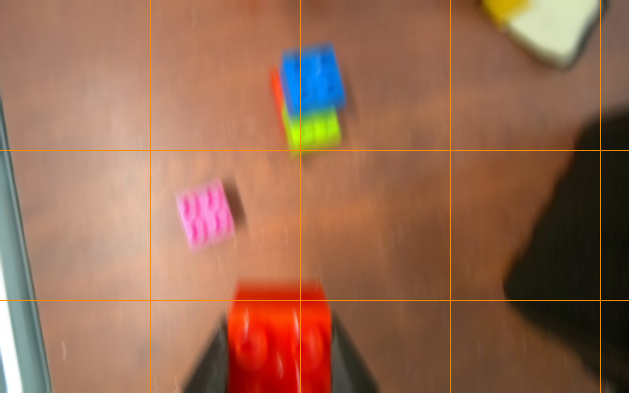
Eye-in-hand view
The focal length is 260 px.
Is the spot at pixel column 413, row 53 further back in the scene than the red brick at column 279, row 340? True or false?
True.
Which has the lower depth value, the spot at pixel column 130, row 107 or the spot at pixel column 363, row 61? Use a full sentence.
Between the spot at pixel column 130, row 107 and the spot at pixel column 363, row 61, the lens is nearest to the spot at pixel column 130, row 107.
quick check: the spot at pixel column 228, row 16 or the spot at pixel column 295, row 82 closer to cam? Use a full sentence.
Comparing the spot at pixel column 228, row 16 with the spot at pixel column 295, row 82, the nearer to the camera is the spot at pixel column 295, row 82.
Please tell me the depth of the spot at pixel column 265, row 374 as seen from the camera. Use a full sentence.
In this image, the depth of the spot at pixel column 265, row 374 is roughly 7.9 centimeters.
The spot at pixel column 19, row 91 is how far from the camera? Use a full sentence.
In this image, the depth of the spot at pixel column 19, row 91 is roughly 15.8 centimeters.
